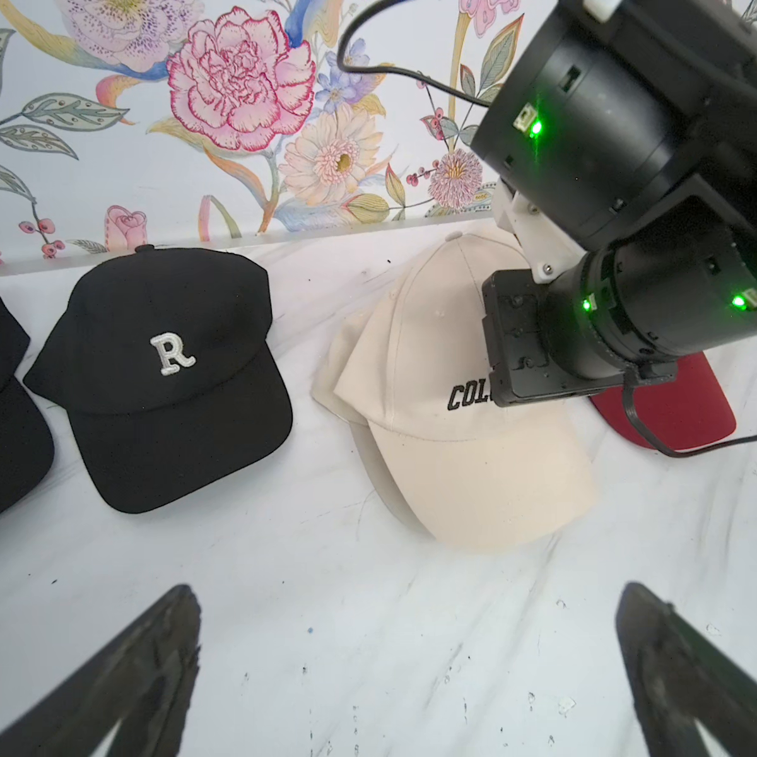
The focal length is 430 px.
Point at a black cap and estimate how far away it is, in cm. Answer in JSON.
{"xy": [157, 366], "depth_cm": 34.6}
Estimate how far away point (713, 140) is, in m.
0.114
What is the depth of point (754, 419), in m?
0.466
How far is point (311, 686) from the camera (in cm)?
28.1
